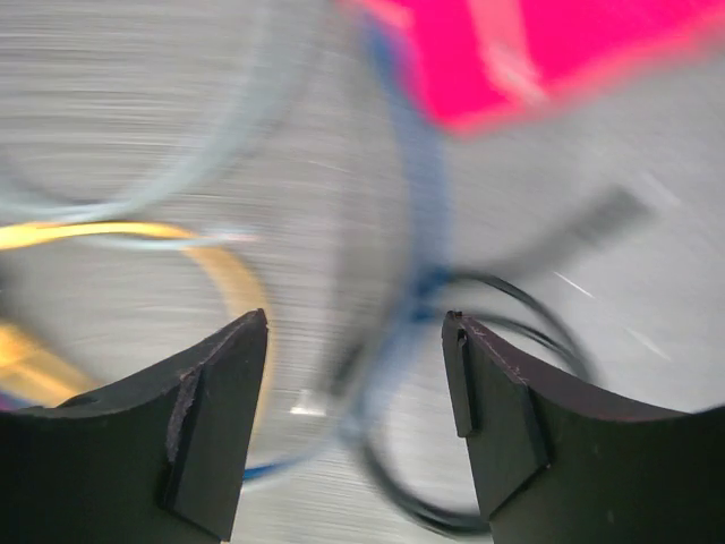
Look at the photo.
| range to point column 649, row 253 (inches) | 9.0 |
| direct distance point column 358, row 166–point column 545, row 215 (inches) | 4.1 |
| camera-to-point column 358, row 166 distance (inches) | 9.8 |
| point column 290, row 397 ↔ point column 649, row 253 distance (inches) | 8.2 |
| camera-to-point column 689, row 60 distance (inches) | 8.8 |
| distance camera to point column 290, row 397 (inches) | 10.1 |
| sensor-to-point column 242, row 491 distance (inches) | 10.2 |
